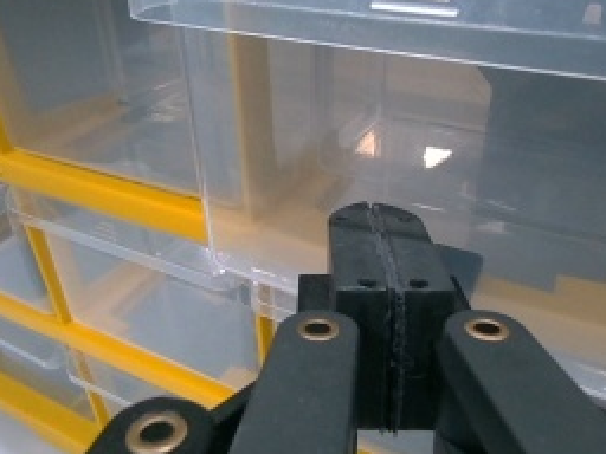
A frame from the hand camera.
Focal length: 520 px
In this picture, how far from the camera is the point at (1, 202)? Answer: About 8.8 inches from the camera.
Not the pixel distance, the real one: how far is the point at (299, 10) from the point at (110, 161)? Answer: Approximately 5.2 inches.
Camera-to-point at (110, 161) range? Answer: Somewhere near 7.5 inches.
